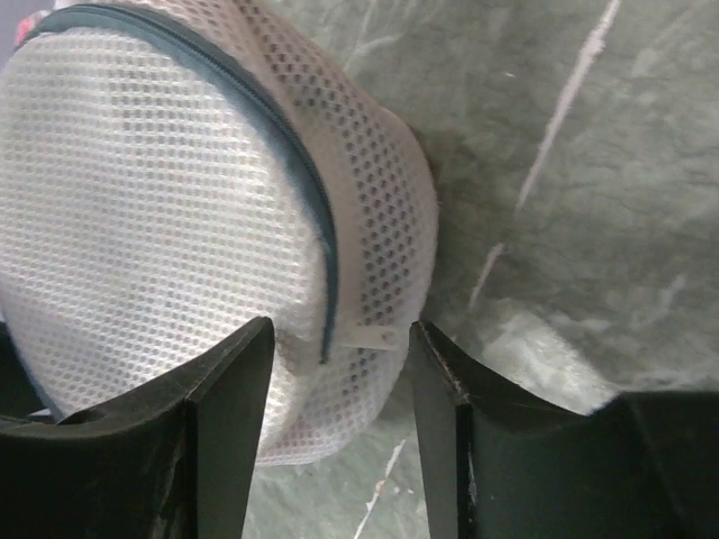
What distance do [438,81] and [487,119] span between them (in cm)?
2.9

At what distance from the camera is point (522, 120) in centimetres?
16.0

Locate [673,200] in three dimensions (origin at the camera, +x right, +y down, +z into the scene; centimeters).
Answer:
(8.3, -1.8, 12.8)

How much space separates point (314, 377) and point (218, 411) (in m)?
0.066

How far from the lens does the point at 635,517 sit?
0.032 meters

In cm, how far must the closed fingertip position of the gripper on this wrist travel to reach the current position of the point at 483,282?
5.8

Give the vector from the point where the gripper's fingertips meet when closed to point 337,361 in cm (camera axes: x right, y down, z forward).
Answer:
(-0.2, 1.2, 1.0)

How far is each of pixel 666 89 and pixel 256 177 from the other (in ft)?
0.367

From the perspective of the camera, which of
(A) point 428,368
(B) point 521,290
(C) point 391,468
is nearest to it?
(A) point 428,368

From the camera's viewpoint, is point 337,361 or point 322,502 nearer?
point 337,361

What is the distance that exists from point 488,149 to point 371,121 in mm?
46

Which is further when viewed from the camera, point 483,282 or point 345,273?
point 483,282

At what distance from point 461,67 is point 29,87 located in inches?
5.79

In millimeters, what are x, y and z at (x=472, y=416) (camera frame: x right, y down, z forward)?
(17, 22, 73)

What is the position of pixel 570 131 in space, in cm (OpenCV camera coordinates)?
(6.4, -4.2, 14.8)

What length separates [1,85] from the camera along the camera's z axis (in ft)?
0.533

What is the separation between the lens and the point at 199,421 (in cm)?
7.8

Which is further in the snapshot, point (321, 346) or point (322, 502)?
point (322, 502)

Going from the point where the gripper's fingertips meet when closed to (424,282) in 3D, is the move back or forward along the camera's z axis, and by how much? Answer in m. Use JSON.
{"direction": "forward", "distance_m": 0.021}

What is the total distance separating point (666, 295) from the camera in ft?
0.428

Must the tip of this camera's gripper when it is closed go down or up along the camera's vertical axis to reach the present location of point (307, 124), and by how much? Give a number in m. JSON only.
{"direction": "up", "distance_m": 0.059}

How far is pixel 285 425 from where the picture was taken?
0.154 metres

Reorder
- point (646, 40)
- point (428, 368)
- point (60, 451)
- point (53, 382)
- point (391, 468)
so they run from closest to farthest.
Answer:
point (60, 451)
point (428, 368)
point (646, 40)
point (53, 382)
point (391, 468)

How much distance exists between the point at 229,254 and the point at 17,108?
93mm

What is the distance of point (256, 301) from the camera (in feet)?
0.469

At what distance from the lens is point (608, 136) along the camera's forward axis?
0.140 meters

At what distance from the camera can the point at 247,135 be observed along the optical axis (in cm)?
13.1
